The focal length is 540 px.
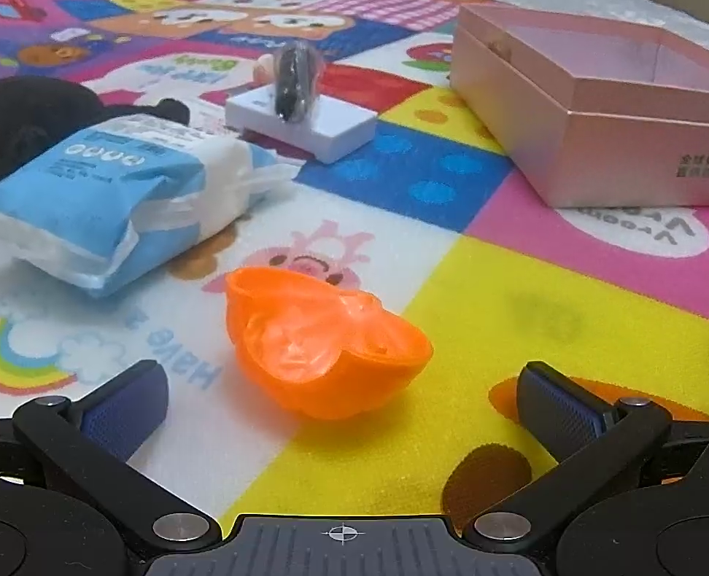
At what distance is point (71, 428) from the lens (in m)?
0.083

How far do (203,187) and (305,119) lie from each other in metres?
0.096

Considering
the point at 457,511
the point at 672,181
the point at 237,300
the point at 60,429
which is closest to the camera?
the point at 60,429

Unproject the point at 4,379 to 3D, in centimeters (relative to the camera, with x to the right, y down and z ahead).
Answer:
(-11.3, 3.2, 15.0)

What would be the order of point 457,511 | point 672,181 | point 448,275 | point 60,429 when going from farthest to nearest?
1. point 672,181
2. point 448,275
3. point 457,511
4. point 60,429

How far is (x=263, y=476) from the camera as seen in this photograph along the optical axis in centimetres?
13.2

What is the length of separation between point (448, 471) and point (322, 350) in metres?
0.046

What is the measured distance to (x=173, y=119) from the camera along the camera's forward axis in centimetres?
27.3

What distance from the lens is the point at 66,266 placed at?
0.537ft

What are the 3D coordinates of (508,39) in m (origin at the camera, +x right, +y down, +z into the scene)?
(0.089, -0.140, 0.279)

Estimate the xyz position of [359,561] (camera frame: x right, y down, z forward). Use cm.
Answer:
(0.1, 3.2, 5.8)

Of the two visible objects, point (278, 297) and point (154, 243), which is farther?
point (154, 243)

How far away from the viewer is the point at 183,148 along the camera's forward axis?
19.6cm

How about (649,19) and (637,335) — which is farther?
(649,19)

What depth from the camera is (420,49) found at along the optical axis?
485 millimetres

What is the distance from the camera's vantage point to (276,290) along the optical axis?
0.145 meters

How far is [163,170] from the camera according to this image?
0.183m

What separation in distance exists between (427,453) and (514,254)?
0.358ft

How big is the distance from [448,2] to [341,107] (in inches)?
21.63

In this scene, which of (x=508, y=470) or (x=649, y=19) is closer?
(x=508, y=470)

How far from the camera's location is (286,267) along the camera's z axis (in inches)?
8.14

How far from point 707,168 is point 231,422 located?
0.266 meters

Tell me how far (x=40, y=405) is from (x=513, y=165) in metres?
0.266
